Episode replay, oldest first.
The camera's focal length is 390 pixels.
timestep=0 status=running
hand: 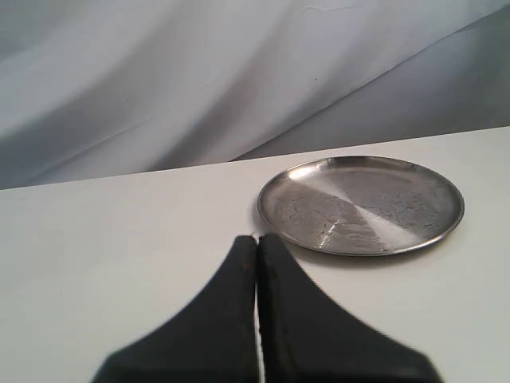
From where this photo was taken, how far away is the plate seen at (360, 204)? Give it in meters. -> 0.487m.
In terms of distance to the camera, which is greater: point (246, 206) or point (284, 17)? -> Point (284, 17).
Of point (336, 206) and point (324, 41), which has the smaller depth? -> Point (336, 206).
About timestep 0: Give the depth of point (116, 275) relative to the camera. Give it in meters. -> 0.424m.
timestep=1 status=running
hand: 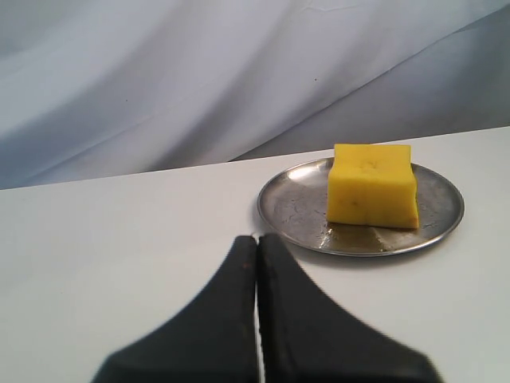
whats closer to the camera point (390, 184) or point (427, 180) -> Point (390, 184).
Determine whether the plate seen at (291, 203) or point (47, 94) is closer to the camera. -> The plate seen at (291, 203).
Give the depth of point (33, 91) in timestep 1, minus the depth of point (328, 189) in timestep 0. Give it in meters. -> 0.098m.
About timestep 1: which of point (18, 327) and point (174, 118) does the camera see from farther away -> Point (174, 118).
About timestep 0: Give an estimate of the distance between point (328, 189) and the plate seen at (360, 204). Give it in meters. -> 0.058m.
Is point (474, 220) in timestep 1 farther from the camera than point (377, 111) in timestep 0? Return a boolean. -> False
